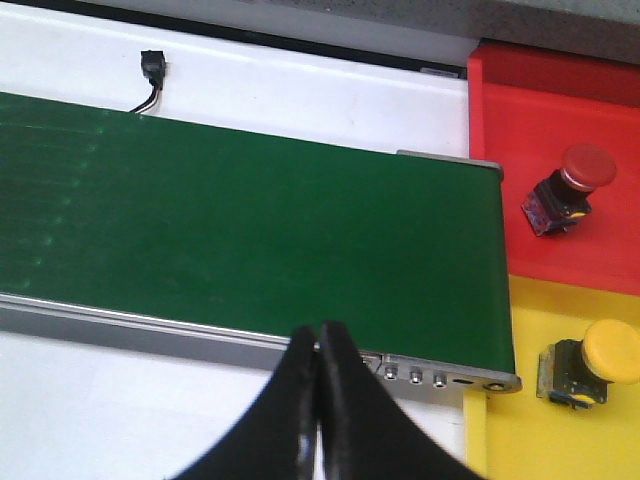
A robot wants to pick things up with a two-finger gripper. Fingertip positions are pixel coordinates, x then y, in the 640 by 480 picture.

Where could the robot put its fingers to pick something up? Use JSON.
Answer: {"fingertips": [[535, 164], [605, 211]]}

